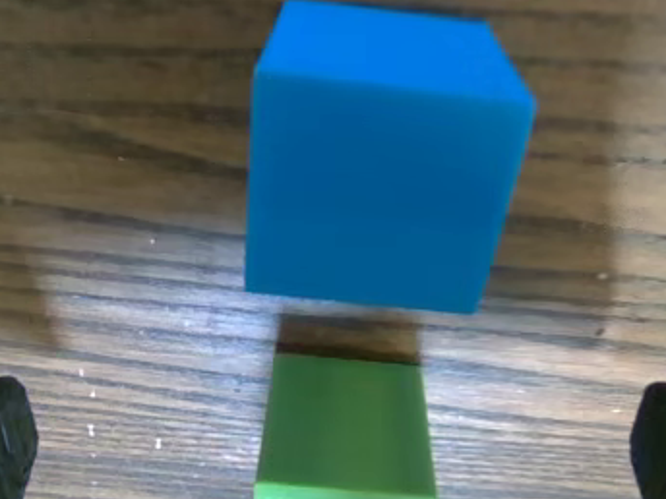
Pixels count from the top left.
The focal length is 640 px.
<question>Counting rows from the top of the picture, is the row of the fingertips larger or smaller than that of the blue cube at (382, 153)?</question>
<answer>larger</answer>
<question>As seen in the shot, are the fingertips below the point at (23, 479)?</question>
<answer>no</answer>
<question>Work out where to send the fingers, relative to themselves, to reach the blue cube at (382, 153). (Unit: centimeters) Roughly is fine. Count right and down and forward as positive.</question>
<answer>[1, -5, -1]</answer>
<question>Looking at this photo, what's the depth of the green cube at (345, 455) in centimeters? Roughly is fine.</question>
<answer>9</answer>
